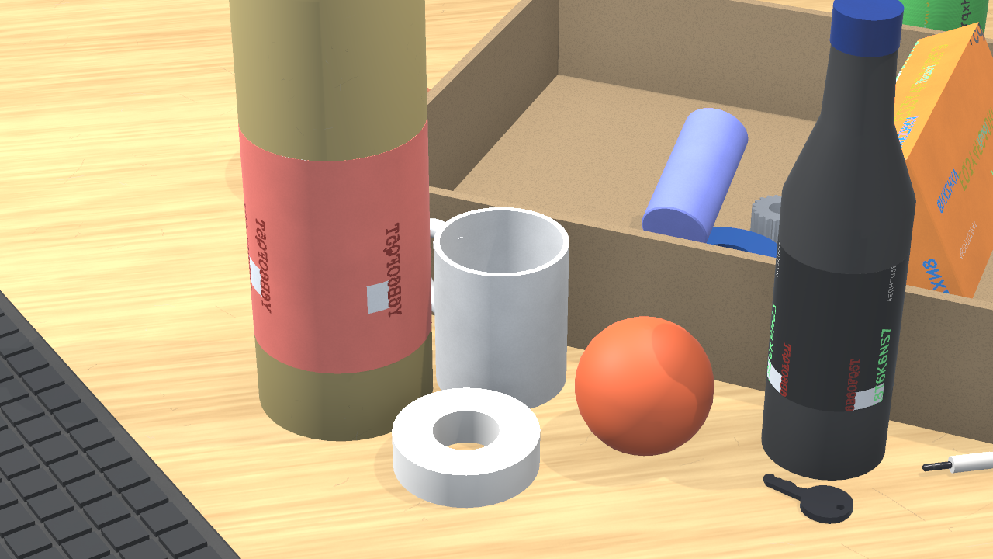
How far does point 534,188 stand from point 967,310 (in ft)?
1.054

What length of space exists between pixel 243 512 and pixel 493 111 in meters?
0.376

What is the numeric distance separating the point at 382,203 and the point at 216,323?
7.46 inches

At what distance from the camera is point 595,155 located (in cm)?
123.0

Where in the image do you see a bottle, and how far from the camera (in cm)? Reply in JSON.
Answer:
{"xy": [842, 262], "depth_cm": 89.6}

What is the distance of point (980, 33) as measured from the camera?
3.810 feet

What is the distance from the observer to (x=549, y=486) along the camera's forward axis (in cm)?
95.6

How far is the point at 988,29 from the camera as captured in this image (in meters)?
1.392

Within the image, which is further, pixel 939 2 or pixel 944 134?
pixel 939 2

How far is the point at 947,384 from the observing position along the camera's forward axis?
978 millimetres

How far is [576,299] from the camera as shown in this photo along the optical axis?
3.414ft

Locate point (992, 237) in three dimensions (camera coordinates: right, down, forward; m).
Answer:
(0.271, -0.023, 1.105)

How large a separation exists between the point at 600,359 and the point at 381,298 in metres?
0.107

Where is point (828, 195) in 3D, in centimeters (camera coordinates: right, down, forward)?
(14.6, -3.7, 88.7)

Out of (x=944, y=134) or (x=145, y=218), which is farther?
(x=145, y=218)

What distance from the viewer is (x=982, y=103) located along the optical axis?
3.736 feet

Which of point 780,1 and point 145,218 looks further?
point 780,1

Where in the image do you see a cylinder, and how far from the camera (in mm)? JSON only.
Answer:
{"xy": [697, 176], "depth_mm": 1082}

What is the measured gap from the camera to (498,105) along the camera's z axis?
1.234 m
